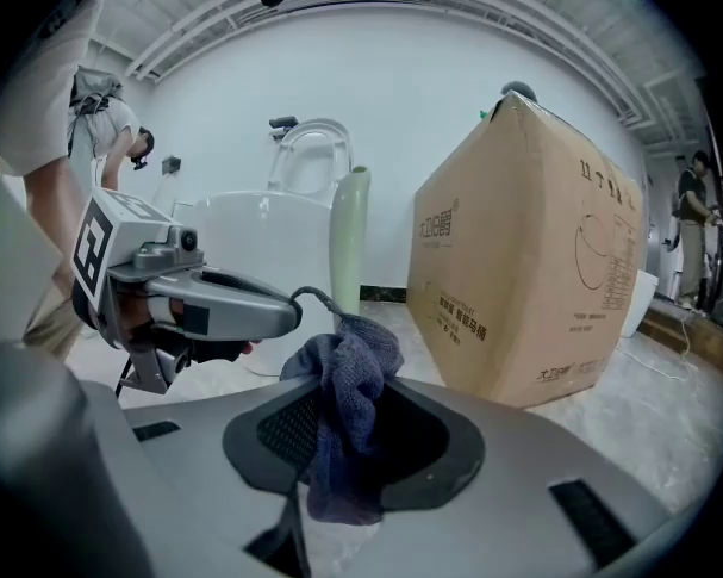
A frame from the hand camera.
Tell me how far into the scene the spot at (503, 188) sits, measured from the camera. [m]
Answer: 0.248 meters
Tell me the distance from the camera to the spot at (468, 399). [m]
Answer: 0.066 meters
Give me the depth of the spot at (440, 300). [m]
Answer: 0.539 meters
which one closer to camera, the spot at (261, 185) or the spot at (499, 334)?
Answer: The spot at (499, 334)
